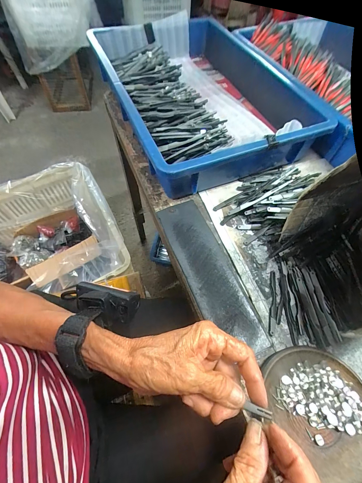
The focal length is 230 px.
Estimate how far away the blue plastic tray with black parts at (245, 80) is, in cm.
42.1
